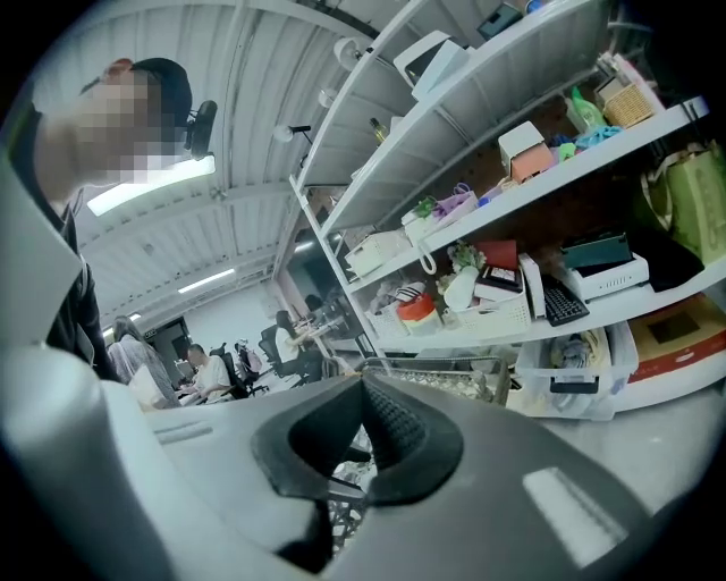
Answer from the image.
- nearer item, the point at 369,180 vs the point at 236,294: the point at 369,180
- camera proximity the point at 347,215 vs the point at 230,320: the point at 347,215
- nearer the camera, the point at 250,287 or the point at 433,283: the point at 433,283
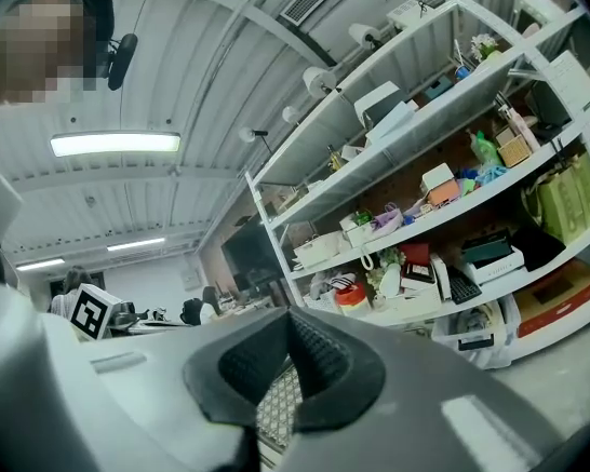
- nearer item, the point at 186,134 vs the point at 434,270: the point at 434,270
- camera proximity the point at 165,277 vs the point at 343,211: the point at 343,211
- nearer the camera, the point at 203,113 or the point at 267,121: the point at 203,113
